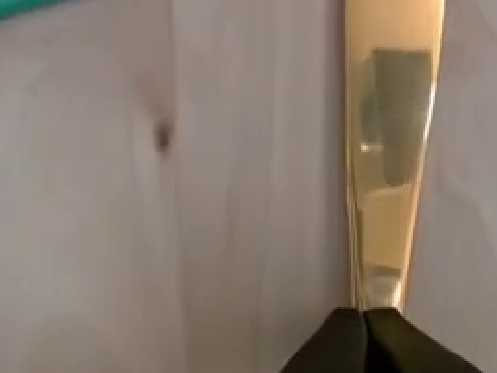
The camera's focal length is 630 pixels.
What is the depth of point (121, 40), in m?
0.096
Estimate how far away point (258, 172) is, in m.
0.100
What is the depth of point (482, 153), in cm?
10.8
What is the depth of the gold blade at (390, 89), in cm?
10.0
